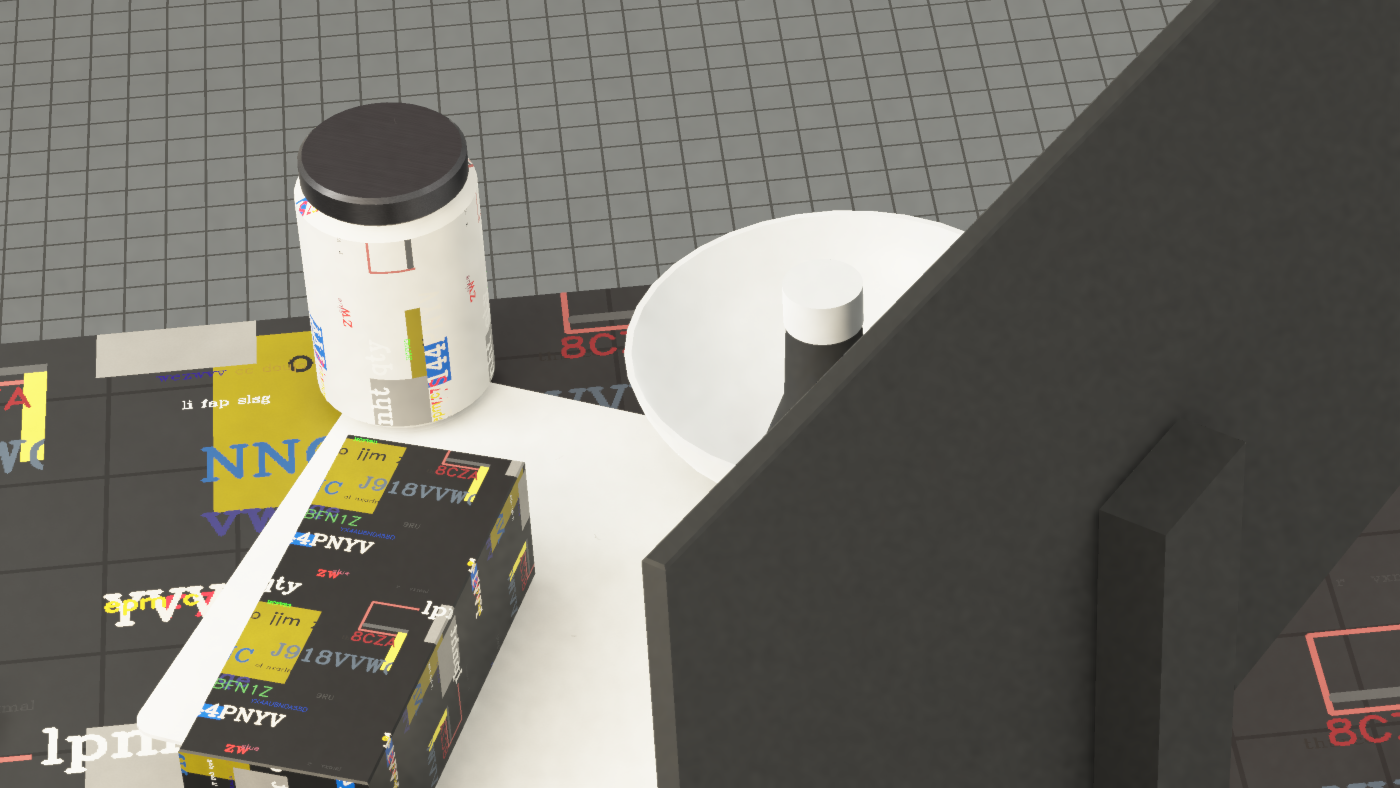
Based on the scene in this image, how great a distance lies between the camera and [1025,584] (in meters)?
1.40

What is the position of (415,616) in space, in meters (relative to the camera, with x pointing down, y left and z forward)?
(0.088, 0.113, 1.721)

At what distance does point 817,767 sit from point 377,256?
0.59 meters

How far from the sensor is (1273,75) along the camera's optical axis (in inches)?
56.55

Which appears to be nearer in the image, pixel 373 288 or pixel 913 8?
pixel 373 288

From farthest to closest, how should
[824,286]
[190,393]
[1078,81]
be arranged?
1. [1078,81]
2. [190,393]
3. [824,286]

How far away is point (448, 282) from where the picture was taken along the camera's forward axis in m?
1.86

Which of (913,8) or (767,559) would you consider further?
(913,8)

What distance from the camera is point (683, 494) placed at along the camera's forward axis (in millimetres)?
1868

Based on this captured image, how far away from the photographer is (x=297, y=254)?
3.10m

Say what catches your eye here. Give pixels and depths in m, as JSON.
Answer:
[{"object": "box", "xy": [372, 626], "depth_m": 1.718}]

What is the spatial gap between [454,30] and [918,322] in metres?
2.08

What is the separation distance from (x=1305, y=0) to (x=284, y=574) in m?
0.52

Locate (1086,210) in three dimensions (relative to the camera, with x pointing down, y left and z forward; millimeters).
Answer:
(-57, -120, 1342)

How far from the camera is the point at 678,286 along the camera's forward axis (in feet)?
6.25

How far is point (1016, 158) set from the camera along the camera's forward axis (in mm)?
3154

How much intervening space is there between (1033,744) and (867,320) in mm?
503

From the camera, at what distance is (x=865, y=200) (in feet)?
10.24
